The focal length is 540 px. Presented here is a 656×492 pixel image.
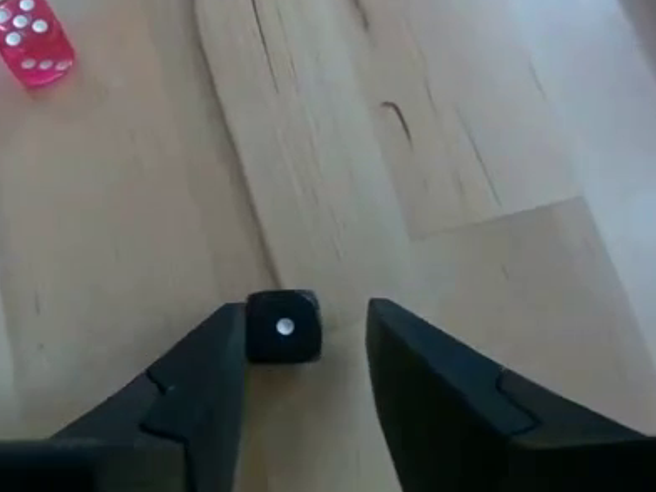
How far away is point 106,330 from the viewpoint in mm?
107

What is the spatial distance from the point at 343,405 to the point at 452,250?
4.2 cm

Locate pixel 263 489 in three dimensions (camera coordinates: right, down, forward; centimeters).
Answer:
(-1.3, 4.8, 10.7)

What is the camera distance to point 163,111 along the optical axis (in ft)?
0.392

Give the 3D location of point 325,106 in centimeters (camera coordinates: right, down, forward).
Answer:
(-0.1, -3.2, 12.7)

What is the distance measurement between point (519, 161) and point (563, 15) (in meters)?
0.043

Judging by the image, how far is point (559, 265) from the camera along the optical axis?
0.129 m

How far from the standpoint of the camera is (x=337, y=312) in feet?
0.384

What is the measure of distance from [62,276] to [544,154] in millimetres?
113

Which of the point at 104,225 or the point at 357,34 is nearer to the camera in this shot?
the point at 104,225

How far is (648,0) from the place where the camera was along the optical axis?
0.150 m

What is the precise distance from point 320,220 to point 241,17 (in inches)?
2.09

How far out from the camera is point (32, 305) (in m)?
0.105

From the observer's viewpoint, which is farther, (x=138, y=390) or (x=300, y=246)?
(x=300, y=246)

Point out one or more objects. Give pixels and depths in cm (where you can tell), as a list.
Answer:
- tiny black die (281, 325): 10.3 cm
- small clear red die (29, 42)

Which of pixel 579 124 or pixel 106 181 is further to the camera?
pixel 579 124

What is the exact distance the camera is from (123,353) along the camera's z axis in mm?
107

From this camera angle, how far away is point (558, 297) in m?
0.127
